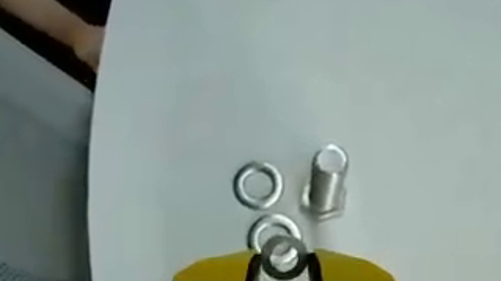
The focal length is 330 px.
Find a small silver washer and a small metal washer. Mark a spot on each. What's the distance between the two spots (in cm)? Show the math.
Small silver washer: pixel (285, 225), depth ≈ 21.2 cm
Small metal washer: pixel (256, 168), depth ≈ 23.9 cm
Difference in the image plane ≈ 3.9 cm
Depth difference = 23.9 - 21.2 = 2.7 cm
Straight-line distance = sqrt(difference in the image plane^2 + depth difference^2) = sqrt(3.9^2 + 2.7^2) = 4.7 cm
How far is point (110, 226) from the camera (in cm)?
21.8
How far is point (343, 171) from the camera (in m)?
0.166
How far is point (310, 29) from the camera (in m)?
0.322
